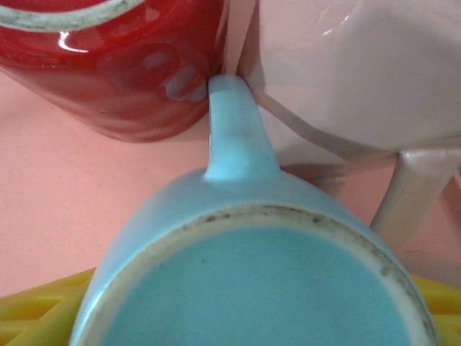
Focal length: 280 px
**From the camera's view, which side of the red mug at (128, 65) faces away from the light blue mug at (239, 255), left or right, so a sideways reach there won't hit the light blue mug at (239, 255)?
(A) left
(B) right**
A

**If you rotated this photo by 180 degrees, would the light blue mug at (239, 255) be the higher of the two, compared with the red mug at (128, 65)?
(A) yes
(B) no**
A

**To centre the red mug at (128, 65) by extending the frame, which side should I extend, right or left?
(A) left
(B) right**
A

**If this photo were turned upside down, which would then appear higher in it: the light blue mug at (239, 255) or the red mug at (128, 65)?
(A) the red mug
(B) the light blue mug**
B

